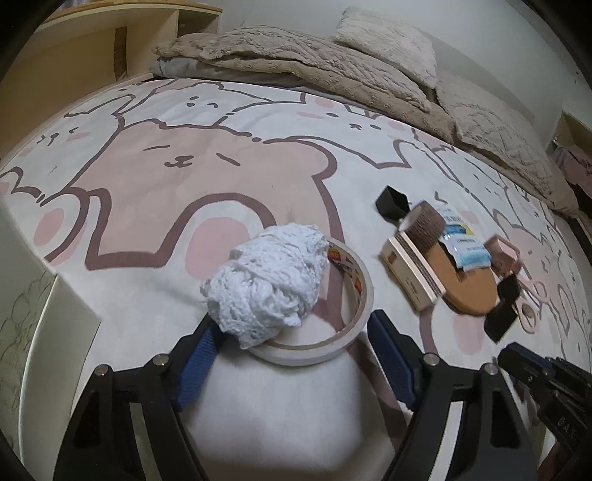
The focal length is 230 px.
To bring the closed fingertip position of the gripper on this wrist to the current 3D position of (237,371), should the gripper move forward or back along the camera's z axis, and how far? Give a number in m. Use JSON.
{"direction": "back", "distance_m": 0.031}

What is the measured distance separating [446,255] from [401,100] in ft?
1.795

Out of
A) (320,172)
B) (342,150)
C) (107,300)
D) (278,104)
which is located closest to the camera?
(107,300)

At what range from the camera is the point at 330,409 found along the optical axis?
0.305 ft

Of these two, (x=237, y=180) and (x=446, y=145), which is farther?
(x=446, y=145)

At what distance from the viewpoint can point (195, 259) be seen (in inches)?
5.46

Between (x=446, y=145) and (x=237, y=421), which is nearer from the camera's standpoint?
(x=237, y=421)

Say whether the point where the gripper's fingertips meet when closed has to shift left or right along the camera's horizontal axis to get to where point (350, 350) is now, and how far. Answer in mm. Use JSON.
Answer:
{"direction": "right", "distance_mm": 32}

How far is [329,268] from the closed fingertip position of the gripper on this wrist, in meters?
0.041

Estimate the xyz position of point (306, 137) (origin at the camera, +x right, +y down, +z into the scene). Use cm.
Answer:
(1.8, -16.0, 28.5)

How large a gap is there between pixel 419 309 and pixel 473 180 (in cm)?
38.3

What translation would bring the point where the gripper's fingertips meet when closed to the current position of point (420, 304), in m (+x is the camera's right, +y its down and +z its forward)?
(0.087, 0.000, 0.005)

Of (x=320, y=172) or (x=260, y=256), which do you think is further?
(x=320, y=172)

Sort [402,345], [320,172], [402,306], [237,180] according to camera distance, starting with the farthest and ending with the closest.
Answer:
[320,172]
[237,180]
[402,306]
[402,345]

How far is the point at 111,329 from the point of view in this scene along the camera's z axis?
94 millimetres

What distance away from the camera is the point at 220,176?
20.0 centimetres

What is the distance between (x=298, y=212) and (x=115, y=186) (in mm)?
179

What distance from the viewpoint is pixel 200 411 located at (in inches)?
3.23

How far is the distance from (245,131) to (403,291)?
0.878 ft

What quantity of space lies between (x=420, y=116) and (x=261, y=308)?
2.199 feet

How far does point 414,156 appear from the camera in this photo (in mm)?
316

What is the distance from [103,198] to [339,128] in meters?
0.344

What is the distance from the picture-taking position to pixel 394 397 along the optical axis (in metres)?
0.099

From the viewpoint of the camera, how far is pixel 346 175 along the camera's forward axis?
9.32 inches

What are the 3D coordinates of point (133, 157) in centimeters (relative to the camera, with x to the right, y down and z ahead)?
(-18.3, -11.0, 19.5)

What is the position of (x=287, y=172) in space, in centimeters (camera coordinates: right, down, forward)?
(-0.6, -8.4, 22.3)

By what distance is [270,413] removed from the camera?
88 millimetres
